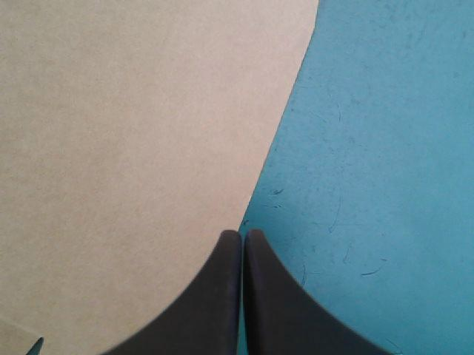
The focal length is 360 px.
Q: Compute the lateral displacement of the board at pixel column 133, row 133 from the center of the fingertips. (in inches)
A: Left: 3.0 in
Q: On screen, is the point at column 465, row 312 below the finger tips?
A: Yes
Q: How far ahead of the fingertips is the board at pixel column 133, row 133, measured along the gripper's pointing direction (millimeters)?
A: 149 mm
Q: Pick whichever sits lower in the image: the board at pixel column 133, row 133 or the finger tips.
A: The finger tips
